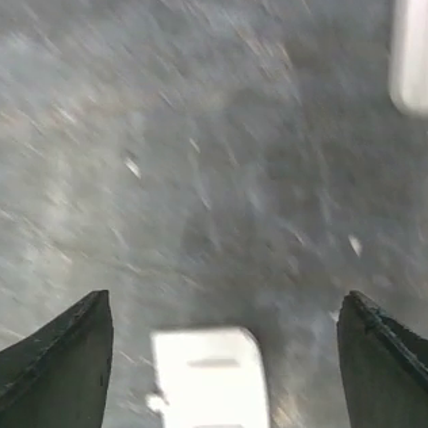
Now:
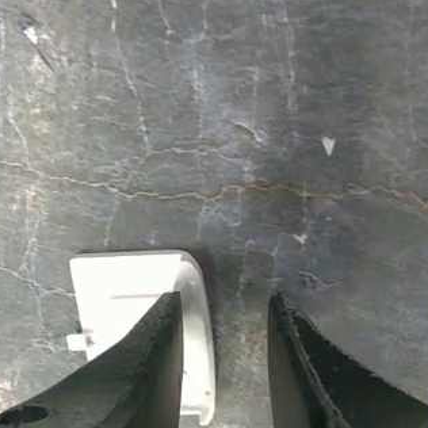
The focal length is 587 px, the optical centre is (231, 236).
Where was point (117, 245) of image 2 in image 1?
[190, 323]
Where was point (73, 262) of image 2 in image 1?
[155, 336]
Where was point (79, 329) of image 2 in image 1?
[157, 392]
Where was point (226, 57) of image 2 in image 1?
[277, 182]
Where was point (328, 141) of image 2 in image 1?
[355, 242]
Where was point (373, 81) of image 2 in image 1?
[388, 198]
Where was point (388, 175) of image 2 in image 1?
[402, 267]
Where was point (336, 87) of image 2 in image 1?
[360, 202]
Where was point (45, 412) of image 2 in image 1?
on the gripper
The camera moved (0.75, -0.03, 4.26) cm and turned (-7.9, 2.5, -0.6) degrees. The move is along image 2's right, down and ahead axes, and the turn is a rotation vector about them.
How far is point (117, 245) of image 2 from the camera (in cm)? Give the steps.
In image 1: (190, 323)
Lens distortion: small
With the camera's turn undone = (190, 323) rotated by (7.9, -2.5, 0.6) degrees = (164, 241)
Shift in x = 164 - 117 = 47 px
Pixels from centre = 164 - 231 = -67 px
Depth = (focal length × move right - pixels from centre × move ahead) / shift = (587 × 0.75 - (-67) × 4.26) / 47 = (440.25 - (-285.42)) / 47 = 725.67 / 47 = 15.4 cm
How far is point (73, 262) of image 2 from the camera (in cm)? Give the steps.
In image 1: (155, 336)
Lens distortion: small
With the camera's turn undone = (155, 336) rotated by (7.9, -2.5, 0.6) degrees = (129, 254)
Shift in x = 129 - 73 = 56 px
Pixels from centre = 129 - 231 = -102 px
Depth = (focal length × move right - pixels from centre × move ahead) / shift = (587 × 0.75 - (-102) × 4.26) / 56 = (440.25 - (-434.52)) / 56 = 874.77 / 56 = 15.6 cm
